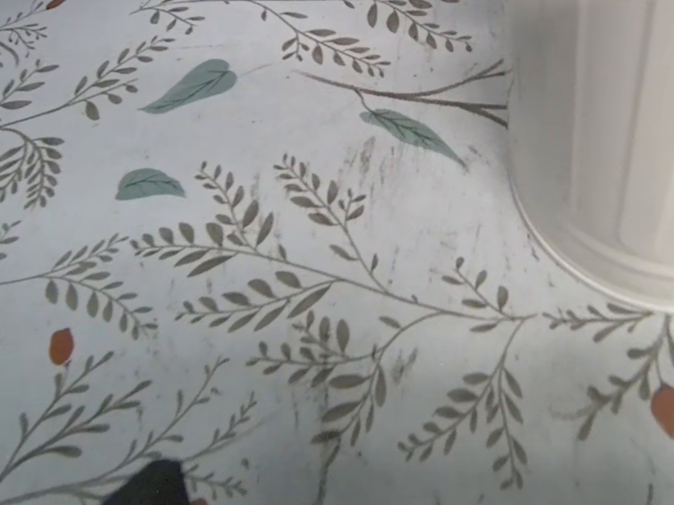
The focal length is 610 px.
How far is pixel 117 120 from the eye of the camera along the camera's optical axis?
0.738 ft

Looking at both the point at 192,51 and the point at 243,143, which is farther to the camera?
the point at 192,51

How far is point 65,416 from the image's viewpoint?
177mm

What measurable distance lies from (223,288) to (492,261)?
0.07 meters

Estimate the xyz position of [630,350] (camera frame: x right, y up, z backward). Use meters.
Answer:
(0.070, -0.023, -0.140)

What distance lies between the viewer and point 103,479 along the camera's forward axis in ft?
0.55

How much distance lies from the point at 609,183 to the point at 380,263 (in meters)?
0.07

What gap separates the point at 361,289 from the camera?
6.63 inches

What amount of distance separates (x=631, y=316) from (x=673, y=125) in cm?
6.5

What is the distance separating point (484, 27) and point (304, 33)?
2.61 inches

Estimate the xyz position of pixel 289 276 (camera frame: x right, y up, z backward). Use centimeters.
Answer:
(-1.1, -0.5, -17.7)

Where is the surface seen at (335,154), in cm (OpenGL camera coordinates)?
(0.1, 2.9, -19.2)

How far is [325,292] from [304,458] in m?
0.04

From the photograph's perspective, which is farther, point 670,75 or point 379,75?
point 379,75

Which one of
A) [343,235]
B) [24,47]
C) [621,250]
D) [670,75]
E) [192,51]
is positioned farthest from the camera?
[24,47]

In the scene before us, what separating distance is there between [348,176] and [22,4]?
0.17 meters

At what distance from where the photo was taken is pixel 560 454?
0.444 ft

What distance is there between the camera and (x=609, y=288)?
14.3 centimetres

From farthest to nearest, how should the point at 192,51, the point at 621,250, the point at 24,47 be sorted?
the point at 24,47, the point at 192,51, the point at 621,250

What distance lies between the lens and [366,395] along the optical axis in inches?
6.12

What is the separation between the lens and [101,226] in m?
0.20

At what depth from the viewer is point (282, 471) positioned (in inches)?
6.05

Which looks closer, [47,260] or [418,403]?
[418,403]
